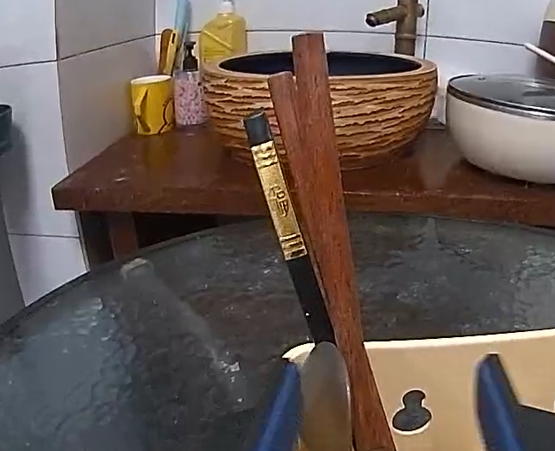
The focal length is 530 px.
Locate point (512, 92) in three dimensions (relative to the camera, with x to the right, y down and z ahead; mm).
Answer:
(333, -195, 686)

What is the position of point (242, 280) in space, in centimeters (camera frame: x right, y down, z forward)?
(-3.4, 5.2, 50.3)

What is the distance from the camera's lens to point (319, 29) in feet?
3.461

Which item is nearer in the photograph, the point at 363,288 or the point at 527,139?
the point at 363,288

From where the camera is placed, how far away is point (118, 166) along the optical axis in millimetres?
844

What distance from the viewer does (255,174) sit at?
0.775m

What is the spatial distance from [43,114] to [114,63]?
0.665 ft

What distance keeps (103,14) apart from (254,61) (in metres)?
0.301

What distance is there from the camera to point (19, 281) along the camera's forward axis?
941 mm

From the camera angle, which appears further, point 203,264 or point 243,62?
point 243,62

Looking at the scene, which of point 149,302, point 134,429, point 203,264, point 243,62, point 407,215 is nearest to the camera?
point 134,429

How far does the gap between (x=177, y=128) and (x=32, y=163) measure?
312 mm

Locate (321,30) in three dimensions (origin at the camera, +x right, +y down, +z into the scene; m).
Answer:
(0.080, -0.411, 1.054)

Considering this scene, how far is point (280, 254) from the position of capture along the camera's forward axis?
0.545 metres

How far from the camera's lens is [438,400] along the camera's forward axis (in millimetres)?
159

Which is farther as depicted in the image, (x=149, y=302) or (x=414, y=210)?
(x=414, y=210)

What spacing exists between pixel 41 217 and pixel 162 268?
18.20 inches

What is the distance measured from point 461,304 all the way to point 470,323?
0.028 meters

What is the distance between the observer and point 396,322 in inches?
16.78

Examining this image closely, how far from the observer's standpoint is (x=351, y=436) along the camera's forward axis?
0.127 metres

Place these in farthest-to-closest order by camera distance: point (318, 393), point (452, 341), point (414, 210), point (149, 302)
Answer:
point (414, 210) → point (149, 302) → point (452, 341) → point (318, 393)

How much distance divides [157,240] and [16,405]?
497 millimetres

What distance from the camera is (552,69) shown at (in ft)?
2.798
